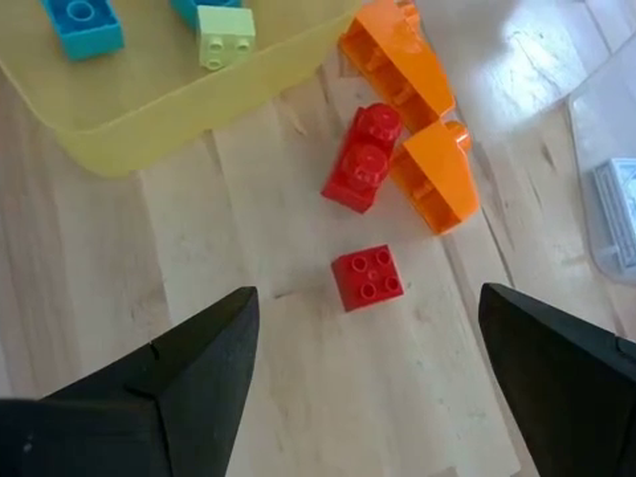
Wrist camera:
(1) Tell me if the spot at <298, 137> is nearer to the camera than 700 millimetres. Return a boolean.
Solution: true
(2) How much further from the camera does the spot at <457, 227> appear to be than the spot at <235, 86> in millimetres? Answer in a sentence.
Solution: The depth gap between the spot at <235, 86> and the farther spot at <457, 227> is 64 millimetres.
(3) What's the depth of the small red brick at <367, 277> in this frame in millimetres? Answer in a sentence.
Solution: The distance from the camera to the small red brick at <367, 277> is 248 millimetres.
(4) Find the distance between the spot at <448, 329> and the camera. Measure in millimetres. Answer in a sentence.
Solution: The spot at <448, 329> is at a depth of 274 millimetres.
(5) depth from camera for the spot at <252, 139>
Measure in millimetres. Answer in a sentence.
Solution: The spot at <252, 139> sits 275 millimetres from the camera.
